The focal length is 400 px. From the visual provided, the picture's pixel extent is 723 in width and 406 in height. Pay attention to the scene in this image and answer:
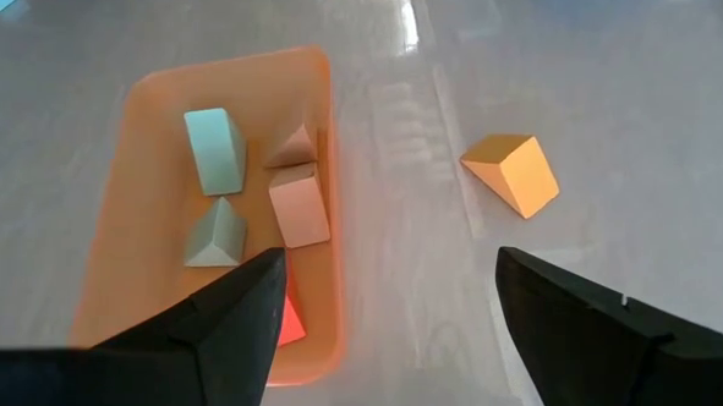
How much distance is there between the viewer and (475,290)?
0.231m

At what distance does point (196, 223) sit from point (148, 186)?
1.49 inches

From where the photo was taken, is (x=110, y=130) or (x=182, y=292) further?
(x=110, y=130)

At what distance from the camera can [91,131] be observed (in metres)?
0.325

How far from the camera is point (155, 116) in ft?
0.829

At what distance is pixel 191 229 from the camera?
26.5 cm

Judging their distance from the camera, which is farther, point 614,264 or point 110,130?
point 110,130

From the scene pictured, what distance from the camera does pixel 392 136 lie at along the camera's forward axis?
0.935ft

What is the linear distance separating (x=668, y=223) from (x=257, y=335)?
0.822ft

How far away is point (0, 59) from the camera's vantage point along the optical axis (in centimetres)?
38.5

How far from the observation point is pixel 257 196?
27.5cm

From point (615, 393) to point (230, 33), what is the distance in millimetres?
379

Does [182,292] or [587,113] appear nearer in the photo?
[182,292]

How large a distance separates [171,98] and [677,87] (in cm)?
33.6

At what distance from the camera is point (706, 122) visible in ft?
0.850

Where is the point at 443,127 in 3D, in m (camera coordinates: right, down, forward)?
(0.057, -0.053, 0.283)

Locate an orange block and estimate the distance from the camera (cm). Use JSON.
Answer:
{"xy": [515, 173], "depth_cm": 23.4}

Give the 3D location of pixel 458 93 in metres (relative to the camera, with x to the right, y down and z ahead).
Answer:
(0.070, -0.080, 0.295)
